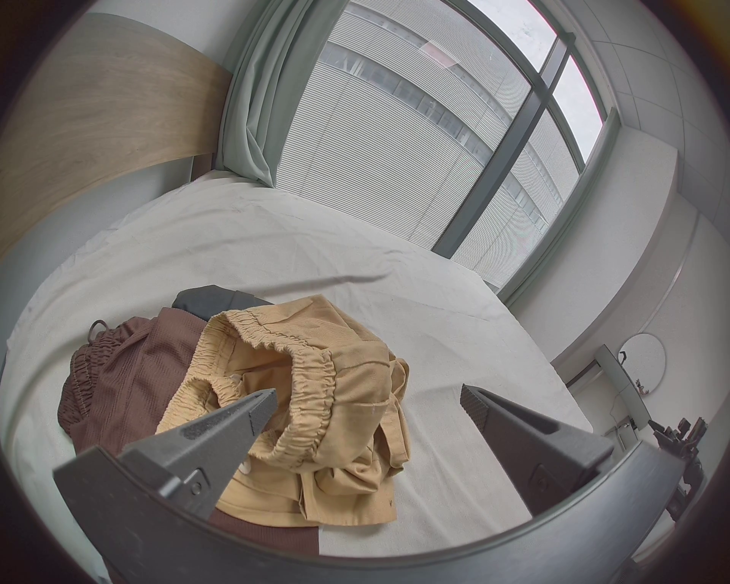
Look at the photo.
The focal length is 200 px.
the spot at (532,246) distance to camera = 157 centimeters
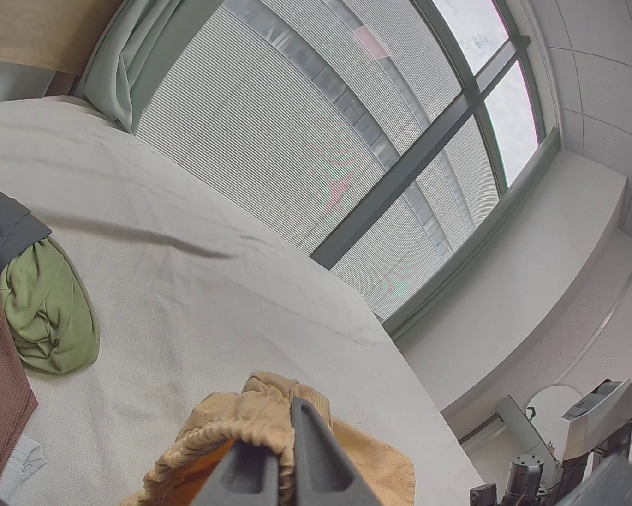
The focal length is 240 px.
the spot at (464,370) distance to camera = 161 centimeters
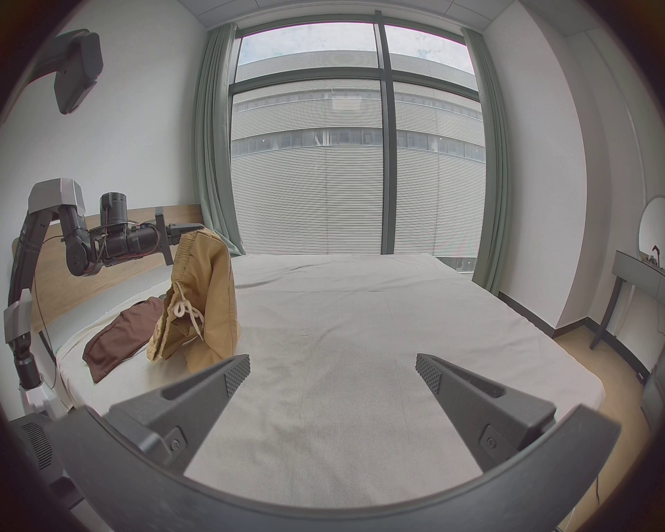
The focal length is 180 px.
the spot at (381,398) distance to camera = 31 centimeters
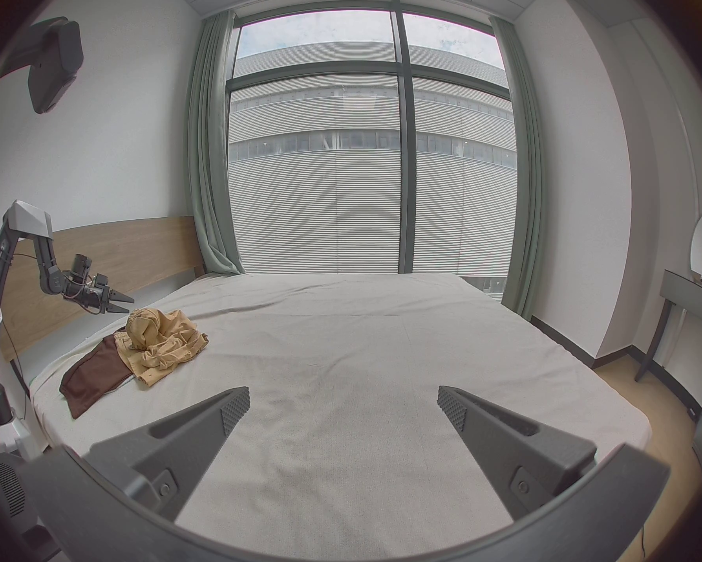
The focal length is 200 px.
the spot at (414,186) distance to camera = 133 centimeters
